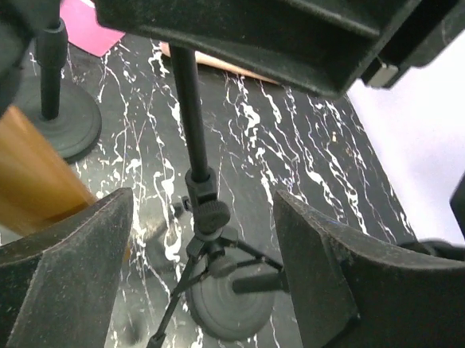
<question>left or right of the jaws: the shock-mount stand near (x=231, y=303)</question>
<answer>Right, judging by the image.</answer>
<question>How far forward is the shock-mount stand near (x=231, y=303), measured from the fingertips along where the gripper points?</question>
<answer>1.8 cm from the fingertips.</answer>
